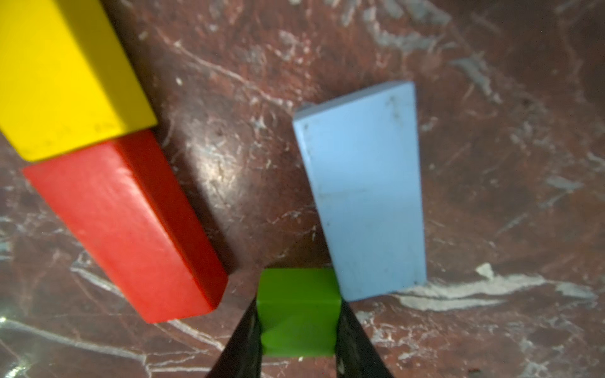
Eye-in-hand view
> Could you tell me the width of the green cube at 299,301 (cm)?
3.0
> How long is the red block at 110,188 physically (cm)?
5.9
